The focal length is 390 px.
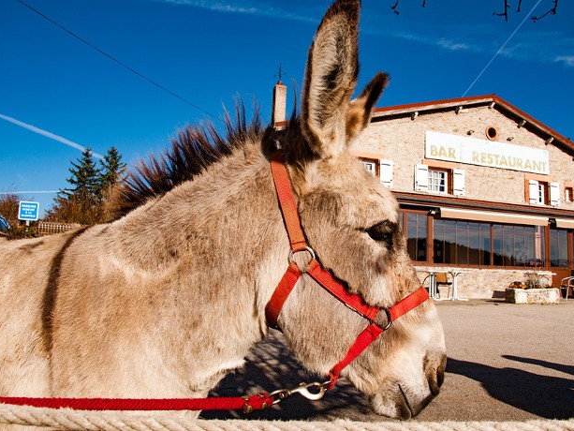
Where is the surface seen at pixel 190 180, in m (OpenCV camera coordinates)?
(-0.48, -0.17, 1.95)

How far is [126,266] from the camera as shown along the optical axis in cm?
164

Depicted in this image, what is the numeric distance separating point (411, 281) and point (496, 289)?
21911 mm

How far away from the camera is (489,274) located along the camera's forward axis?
2057cm

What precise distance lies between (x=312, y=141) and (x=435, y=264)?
19.7 metres

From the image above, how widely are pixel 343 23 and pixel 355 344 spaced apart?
1261 mm

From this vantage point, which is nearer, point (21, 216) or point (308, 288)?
point (308, 288)

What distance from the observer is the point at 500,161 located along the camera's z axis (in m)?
23.2

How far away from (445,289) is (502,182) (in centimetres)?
849

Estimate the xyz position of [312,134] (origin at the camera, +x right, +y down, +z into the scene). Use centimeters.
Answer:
(10, -33, 160)

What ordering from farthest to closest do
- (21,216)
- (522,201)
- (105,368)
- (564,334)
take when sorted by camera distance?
1. (522,201)
2. (21,216)
3. (564,334)
4. (105,368)

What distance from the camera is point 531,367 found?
6.95 metres

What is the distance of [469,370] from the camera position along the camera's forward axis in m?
6.57

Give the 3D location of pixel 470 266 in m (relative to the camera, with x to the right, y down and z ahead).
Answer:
(9.54, 2.65, 20.33)

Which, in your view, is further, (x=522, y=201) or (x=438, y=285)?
(x=522, y=201)

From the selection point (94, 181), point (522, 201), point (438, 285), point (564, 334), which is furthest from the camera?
point (94, 181)

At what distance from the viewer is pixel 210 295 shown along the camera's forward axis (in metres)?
1.55

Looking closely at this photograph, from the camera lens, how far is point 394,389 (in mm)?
1630

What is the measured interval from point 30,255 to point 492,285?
2256 centimetres

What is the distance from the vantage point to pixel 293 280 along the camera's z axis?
156 cm

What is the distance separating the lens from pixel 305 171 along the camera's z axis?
1.66 meters

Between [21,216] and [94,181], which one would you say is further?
[94,181]

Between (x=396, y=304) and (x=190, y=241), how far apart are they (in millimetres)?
910
